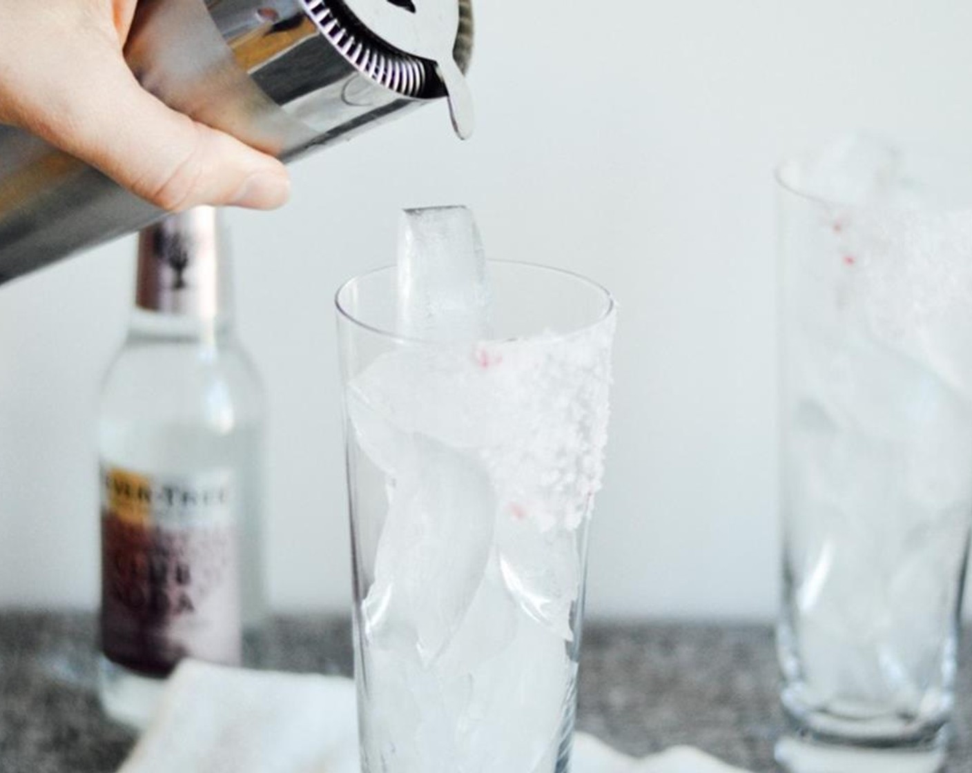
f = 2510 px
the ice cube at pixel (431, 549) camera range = 62 centimetres
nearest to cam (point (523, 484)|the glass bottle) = point (523, 484)
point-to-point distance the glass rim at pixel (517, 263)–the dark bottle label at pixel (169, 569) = 18 centimetres
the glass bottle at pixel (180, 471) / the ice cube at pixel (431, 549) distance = 19 centimetres
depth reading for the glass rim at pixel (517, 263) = 65 centimetres
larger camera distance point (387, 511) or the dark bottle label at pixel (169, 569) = the dark bottle label at pixel (169, 569)
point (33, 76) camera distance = 60 centimetres
